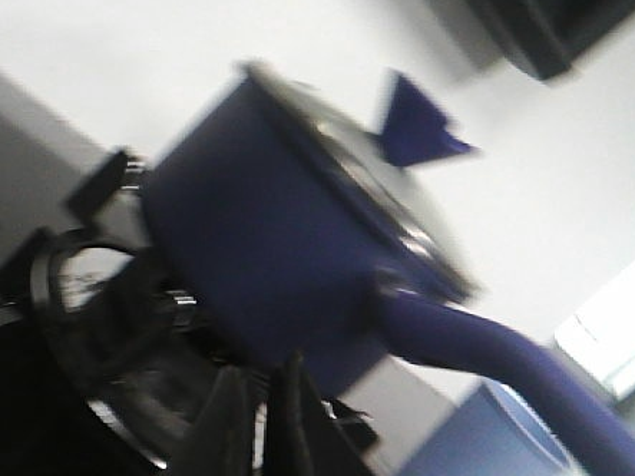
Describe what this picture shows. A tilted, close-up view shows a dark blue lidded pot with a long handle on a black stove burner, with a light blue object nearby and black gripper fingers at the bottom edge.
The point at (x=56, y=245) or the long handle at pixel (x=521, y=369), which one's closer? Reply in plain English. Pretty sure it's the long handle at pixel (x=521, y=369).
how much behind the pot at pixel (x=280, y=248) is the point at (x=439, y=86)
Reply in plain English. About 15.3 inches further away.
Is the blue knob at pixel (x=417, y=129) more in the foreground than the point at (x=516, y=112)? Yes
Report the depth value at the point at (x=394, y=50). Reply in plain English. Looks like 25.4 inches.
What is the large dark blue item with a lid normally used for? Cooking food
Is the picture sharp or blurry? Blurry
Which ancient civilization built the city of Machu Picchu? The Inca built Machu Picchu.
